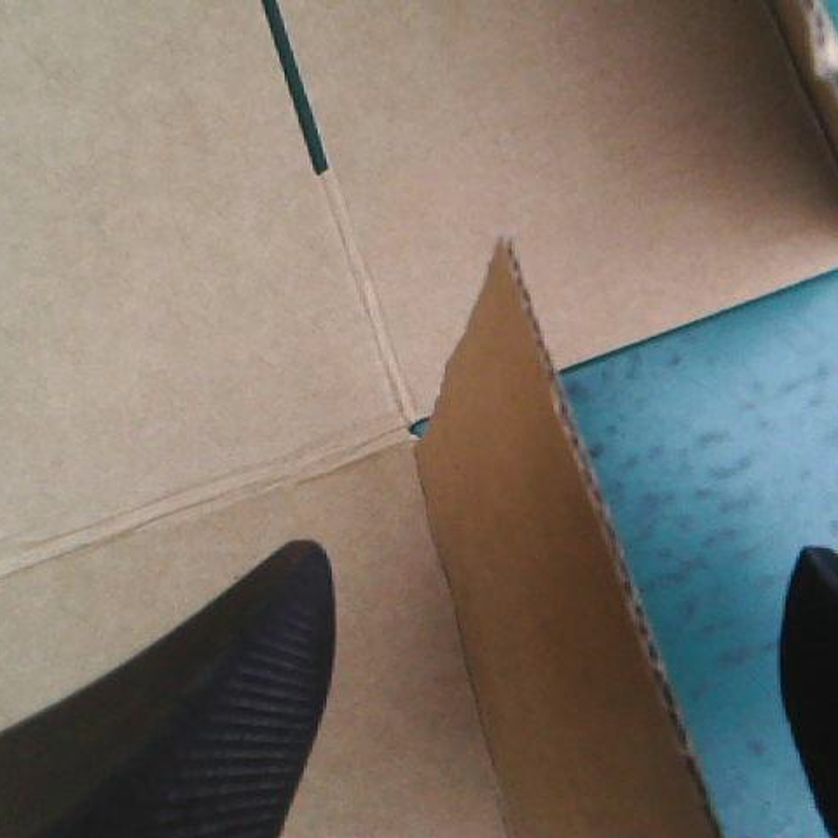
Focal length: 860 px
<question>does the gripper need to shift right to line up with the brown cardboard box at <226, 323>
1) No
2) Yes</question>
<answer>1) No</answer>
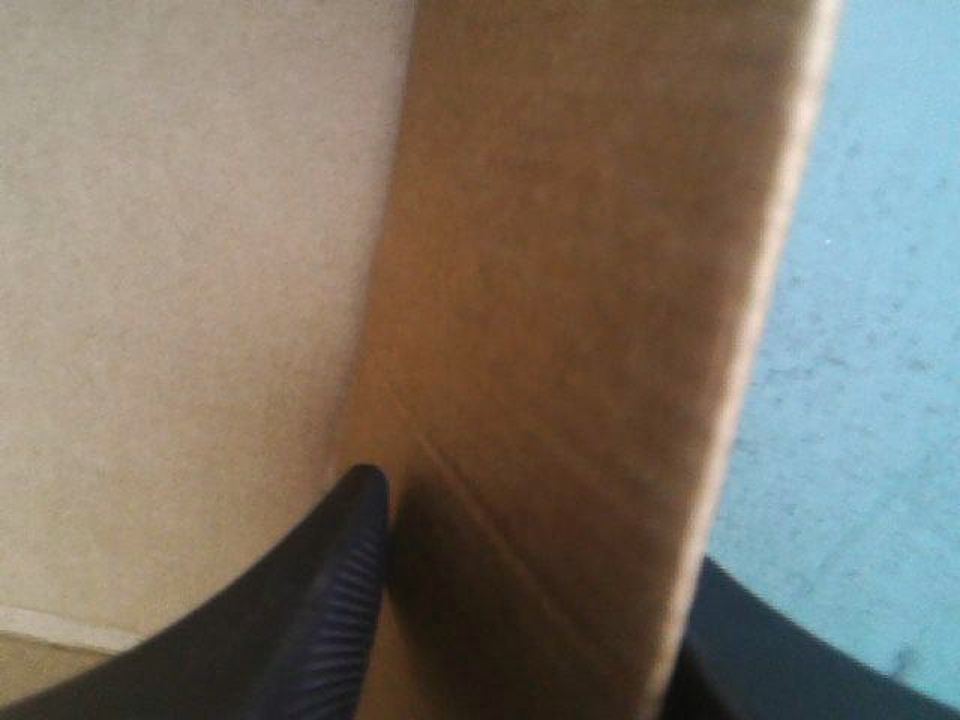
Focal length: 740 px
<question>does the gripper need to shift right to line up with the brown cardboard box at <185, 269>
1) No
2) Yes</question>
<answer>1) No</answer>
